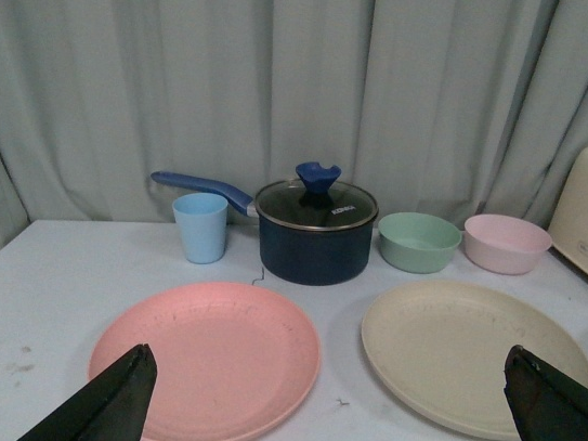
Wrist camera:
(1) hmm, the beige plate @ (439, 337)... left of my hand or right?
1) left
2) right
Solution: 2) right
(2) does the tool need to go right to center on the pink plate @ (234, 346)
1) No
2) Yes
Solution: 1) No
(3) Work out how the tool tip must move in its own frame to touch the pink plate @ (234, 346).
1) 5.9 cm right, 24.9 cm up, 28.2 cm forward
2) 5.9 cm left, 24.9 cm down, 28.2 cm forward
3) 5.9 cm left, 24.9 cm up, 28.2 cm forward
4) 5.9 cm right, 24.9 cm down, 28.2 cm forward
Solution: 2) 5.9 cm left, 24.9 cm down, 28.2 cm forward
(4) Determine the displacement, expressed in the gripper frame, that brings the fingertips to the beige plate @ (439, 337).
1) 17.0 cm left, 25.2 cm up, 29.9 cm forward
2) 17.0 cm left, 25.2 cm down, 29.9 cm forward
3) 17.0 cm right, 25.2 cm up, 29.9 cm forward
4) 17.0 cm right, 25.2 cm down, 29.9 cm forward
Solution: 4) 17.0 cm right, 25.2 cm down, 29.9 cm forward
